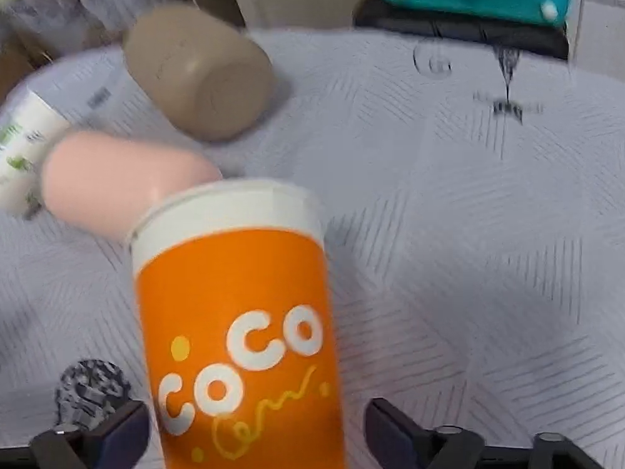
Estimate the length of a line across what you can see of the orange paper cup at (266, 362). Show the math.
Actual size: about 5.8 cm
Edges: (146, 375), (335, 355)
Apparent size = sqrt((335 - 146)^2 + (375 - 355)^2) = 190 px
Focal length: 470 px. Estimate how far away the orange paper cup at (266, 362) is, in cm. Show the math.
Distance = focal length * actual size / apparent size = 470 * 5.8 / 190 = 14.3 cm
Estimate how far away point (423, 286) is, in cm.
21.2
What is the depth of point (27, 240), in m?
0.311
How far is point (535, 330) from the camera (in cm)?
18.7
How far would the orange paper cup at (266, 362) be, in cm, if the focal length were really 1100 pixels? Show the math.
Distance = focal length * actual size / apparent size = 1100 * 5.8 / 190 = 33.6 cm
